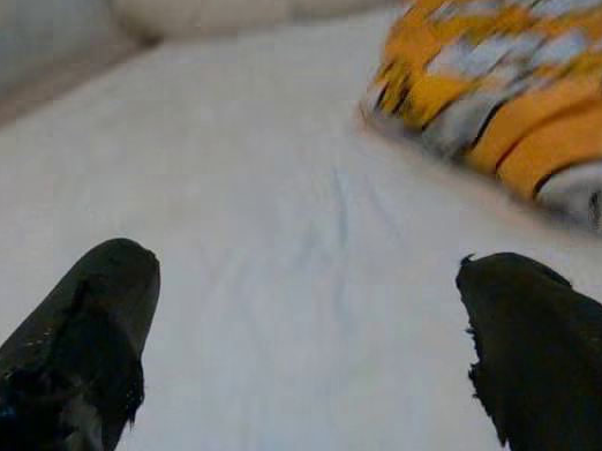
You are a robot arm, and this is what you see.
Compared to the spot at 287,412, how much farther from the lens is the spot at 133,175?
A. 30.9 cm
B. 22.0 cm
A
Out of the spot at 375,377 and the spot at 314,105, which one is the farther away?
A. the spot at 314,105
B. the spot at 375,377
A
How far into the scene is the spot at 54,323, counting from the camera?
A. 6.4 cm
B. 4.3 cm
A
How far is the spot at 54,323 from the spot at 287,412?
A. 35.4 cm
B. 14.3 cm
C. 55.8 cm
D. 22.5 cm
D
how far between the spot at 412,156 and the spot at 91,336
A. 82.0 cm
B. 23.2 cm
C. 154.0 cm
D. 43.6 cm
D
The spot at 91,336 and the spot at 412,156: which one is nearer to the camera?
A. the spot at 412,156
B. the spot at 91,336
B
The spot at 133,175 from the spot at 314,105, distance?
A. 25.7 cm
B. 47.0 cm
A
